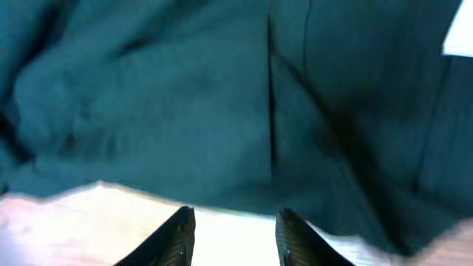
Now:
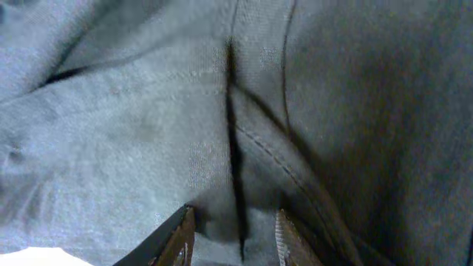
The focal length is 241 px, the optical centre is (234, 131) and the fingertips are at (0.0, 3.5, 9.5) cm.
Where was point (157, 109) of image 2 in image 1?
[214, 70]
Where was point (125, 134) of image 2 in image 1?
[187, 88]
